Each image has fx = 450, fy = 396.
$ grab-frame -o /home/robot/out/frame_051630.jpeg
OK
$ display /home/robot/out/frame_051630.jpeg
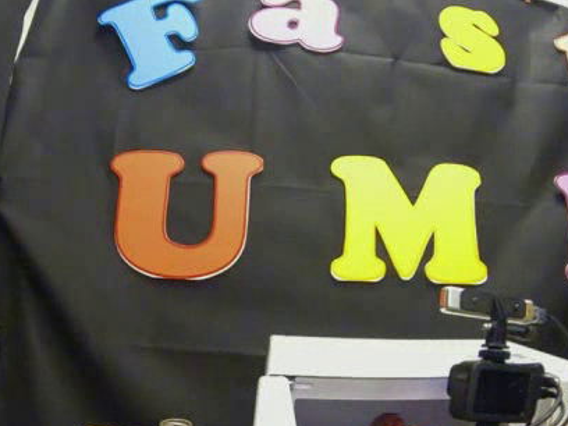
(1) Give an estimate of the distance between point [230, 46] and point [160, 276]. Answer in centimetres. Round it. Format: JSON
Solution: {"value_cm": 61}
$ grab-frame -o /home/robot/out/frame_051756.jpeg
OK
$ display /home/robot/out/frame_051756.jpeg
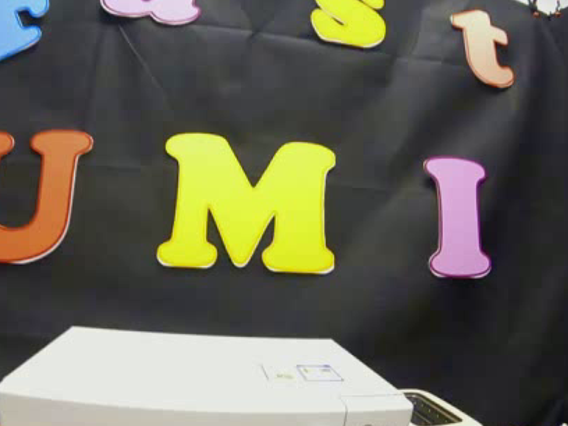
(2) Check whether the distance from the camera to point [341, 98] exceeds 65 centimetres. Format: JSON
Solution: {"value": true}
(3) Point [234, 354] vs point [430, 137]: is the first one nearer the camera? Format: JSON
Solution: {"value": true}
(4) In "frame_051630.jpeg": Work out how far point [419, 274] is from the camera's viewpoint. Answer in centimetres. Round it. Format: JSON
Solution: {"value_cm": 88}
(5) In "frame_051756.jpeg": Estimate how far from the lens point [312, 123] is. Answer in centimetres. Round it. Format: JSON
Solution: {"value_cm": 91}
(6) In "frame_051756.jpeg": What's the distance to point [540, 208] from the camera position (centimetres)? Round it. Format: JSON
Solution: {"value_cm": 95}
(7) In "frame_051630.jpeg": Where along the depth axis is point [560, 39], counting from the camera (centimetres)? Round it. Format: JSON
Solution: {"value_cm": 102}
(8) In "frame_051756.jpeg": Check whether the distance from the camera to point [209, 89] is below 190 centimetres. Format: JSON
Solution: {"value": true}
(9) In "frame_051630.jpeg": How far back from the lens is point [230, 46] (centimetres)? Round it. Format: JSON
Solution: {"value_cm": 97}
